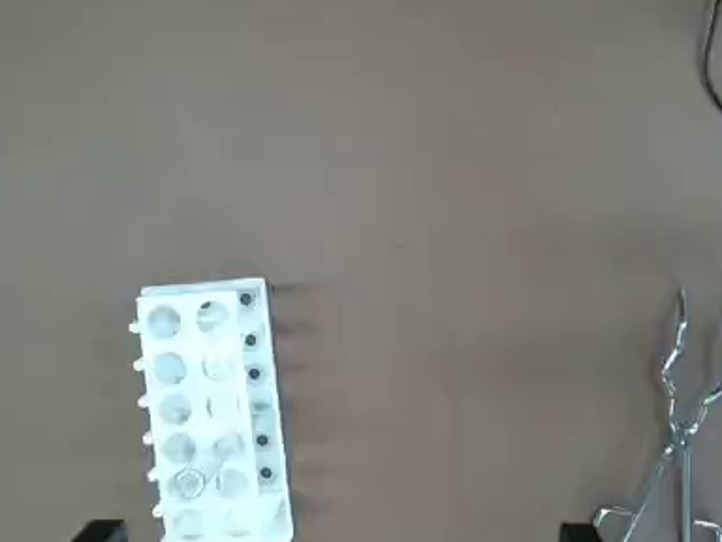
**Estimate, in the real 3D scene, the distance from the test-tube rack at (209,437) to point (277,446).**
Approximately 100 mm.

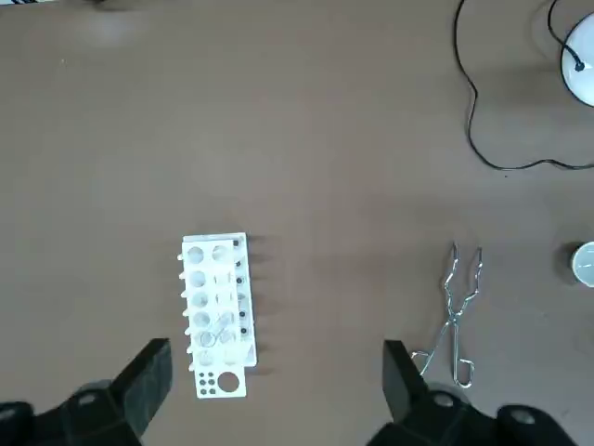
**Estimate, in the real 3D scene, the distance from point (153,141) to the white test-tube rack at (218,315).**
Approximately 294 mm.

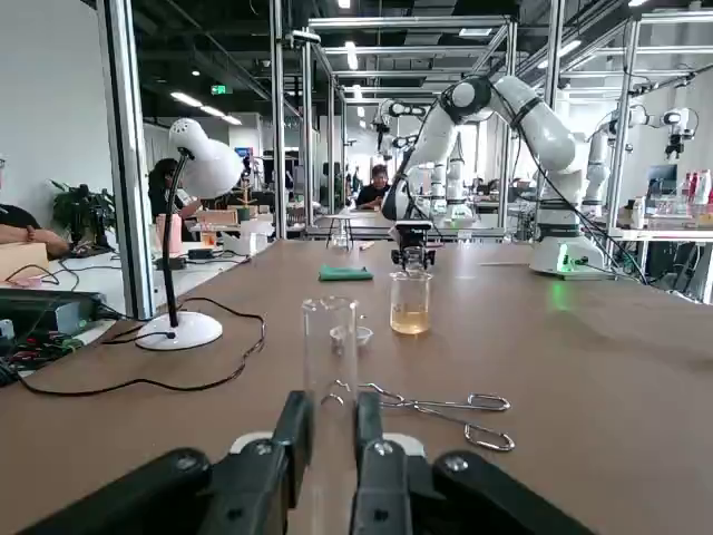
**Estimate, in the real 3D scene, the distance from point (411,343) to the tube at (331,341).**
Approximately 587 mm.

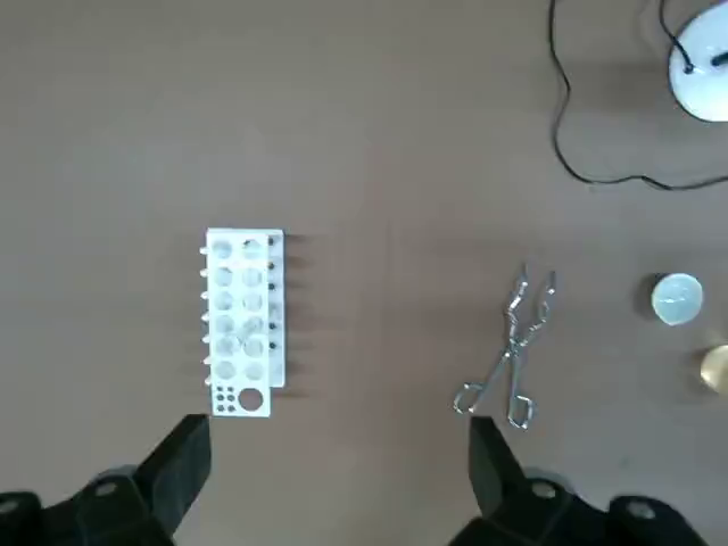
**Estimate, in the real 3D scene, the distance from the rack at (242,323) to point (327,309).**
Approximately 131 mm.

